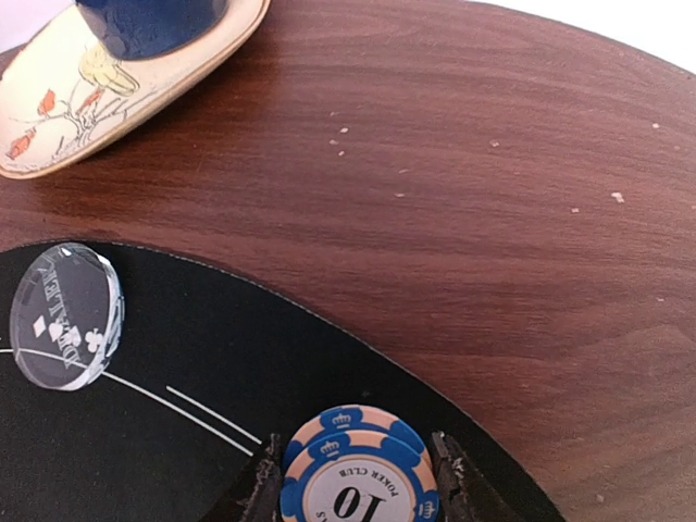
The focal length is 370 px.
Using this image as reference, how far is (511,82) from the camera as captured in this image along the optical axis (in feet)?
0.57

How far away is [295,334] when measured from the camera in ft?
0.40

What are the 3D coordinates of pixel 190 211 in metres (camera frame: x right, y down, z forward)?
(-0.067, -0.019, 0.141)

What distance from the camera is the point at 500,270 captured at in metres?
0.13

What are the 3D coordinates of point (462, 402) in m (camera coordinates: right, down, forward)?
(0.037, 0.049, 0.115)

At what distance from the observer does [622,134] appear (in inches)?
6.52

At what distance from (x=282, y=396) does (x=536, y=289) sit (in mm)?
101

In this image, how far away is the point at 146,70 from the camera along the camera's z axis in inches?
6.37

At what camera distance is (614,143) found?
0.533 feet

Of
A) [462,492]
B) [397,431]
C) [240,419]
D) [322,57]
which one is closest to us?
[462,492]

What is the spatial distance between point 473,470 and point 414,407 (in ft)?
0.14

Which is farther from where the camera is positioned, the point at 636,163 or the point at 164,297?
the point at 636,163

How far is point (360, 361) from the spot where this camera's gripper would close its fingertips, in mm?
33

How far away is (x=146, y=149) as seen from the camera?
6.05 inches

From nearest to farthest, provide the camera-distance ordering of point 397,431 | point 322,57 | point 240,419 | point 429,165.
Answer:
point 397,431
point 240,419
point 429,165
point 322,57

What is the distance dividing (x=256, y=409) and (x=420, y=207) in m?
0.10

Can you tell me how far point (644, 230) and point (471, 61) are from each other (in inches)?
5.08

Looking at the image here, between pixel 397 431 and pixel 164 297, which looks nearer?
pixel 397 431

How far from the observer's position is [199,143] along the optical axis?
15.4cm

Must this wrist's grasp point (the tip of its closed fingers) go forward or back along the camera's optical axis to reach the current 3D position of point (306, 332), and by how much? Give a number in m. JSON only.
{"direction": "forward", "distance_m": 0.029}

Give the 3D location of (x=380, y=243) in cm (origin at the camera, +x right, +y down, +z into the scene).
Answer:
(1.0, -0.6, 13.6)

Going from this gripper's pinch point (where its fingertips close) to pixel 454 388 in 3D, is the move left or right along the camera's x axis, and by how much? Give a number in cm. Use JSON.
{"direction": "right", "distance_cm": 3.2}

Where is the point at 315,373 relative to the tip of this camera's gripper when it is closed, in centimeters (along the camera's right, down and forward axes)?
(-1.4, -1.7, 2.4)

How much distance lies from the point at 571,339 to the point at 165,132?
202 millimetres

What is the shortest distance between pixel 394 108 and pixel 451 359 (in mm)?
114

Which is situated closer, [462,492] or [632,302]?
[462,492]

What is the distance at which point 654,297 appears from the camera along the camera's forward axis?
0.13 metres
